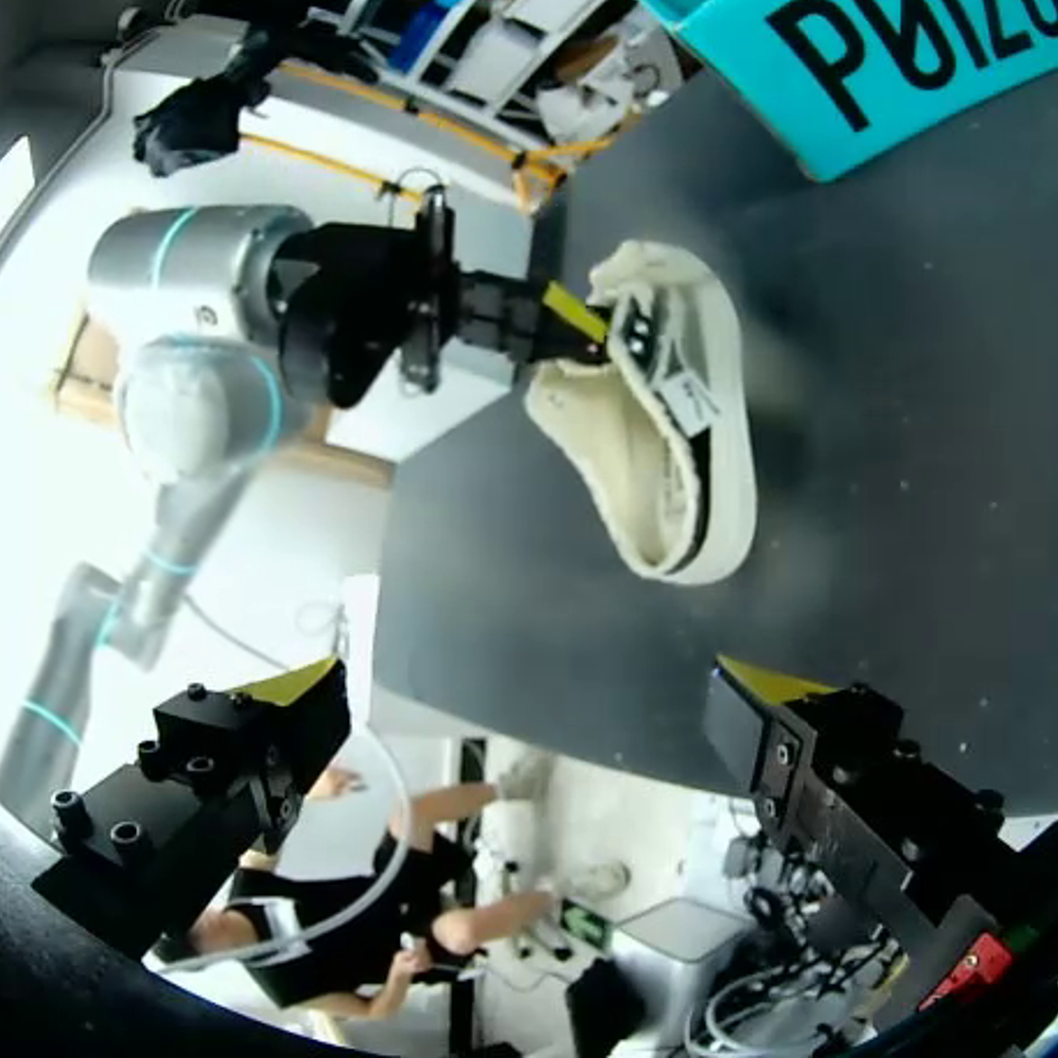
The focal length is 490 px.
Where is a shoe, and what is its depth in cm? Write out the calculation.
Location: (647, 438)
Endpoints: (537, 426), (745, 404)
Size in the image = sqrt((745 - 537)^2 + (426 - 404)^2) = 209 px
Physical size: about 13.0 cm
Distance = focal length * physical size / size in the image = 490 * 13.0 / 209 = 30.5 cm
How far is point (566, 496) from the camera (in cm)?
42.6
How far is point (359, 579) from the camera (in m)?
1.402
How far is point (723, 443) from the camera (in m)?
0.262
